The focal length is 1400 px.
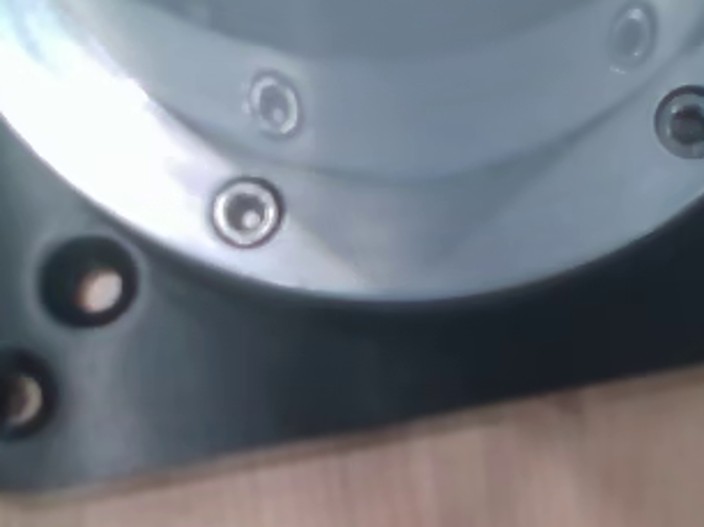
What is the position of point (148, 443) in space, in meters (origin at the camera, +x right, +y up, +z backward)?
(-0.026, -0.022, -0.176)

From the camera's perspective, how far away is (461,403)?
17.3 centimetres

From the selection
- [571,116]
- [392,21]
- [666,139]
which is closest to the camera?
[392,21]

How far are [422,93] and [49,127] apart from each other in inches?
2.72

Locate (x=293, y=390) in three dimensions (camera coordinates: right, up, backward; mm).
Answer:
(-7, -16, -176)

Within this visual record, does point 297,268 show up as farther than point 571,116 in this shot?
Yes

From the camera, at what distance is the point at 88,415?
17.8 cm

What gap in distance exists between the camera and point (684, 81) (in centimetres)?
12.8

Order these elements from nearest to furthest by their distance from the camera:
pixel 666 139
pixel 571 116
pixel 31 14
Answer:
pixel 571 116 < pixel 666 139 < pixel 31 14

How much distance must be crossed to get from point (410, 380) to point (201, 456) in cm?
2.8

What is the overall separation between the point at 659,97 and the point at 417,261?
0.133 feet

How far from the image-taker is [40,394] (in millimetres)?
182

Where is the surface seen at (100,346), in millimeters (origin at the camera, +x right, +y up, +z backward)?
(-32, -11, -179)

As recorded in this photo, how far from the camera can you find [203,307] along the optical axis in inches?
7.05

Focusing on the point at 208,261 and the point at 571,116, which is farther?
the point at 208,261

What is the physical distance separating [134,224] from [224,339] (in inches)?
0.82

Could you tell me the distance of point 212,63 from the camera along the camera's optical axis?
11.8cm

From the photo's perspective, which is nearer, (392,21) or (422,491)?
(392,21)

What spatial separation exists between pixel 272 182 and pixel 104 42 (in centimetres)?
2.5

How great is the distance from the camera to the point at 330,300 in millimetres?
164

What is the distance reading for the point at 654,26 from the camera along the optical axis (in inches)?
4.47

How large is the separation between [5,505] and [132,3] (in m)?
0.09

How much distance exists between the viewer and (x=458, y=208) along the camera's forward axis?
0.15 m
